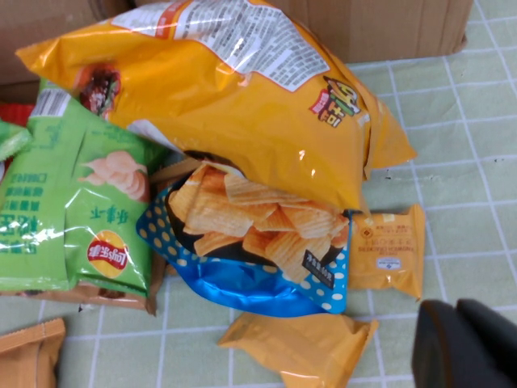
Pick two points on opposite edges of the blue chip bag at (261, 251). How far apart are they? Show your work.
Physical size ≈ 13.1 cm
Opposite edges: (147, 211), (346, 282)
Apparent size = √((346 - 147)² + (282 - 211)²) = 211 px
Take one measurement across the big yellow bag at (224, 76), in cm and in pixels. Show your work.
Physical size ≈ 23.5 cm
Opposite edges: (96, 24), (415, 155)
Apparent size = √((415 - 96)² + (155 - 24)²) = 345 px
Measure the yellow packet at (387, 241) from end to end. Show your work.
Physical size ≈ 5.1 cm
Opposite edges: (385, 288), (389, 213)
Apparent size = √((389 - 385)² + (288 - 213)²) = 75 px
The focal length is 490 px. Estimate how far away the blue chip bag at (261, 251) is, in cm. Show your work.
Depth = focal length · physical size / apparent size = 490 · 13.1 / 211 = 30.4 cm
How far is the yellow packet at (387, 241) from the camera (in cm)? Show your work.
Depth = focal length · physical size / apparent size = 490 · 5.1 / 75 = 33.3 cm
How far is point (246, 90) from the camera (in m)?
0.262
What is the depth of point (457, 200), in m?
0.361
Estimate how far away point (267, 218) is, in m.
0.294
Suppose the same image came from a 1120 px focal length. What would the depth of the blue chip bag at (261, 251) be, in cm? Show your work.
Depth = focal length · physical size / apparent size = 1120 · 13.1 / 211 = 69.5 cm
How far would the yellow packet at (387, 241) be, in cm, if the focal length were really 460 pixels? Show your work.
Depth = focal length · physical size / apparent size = 460 · 5.1 / 75 = 31.3 cm
